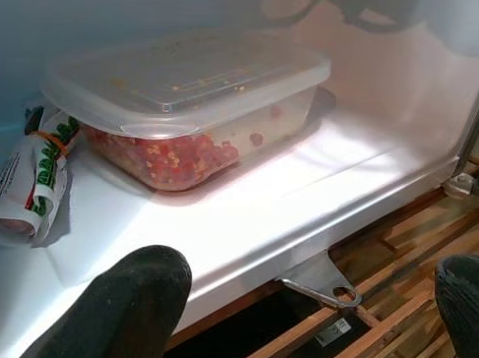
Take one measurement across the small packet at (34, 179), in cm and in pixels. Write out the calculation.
Real size ≈ 3.7 cm
Opposite edges: (4, 164), (63, 193)
Size in pixels = √((63 - 4)² + (193 - 164)²) = 66 px
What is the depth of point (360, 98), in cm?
39.8
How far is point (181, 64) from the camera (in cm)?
28.6
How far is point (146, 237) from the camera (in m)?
0.233
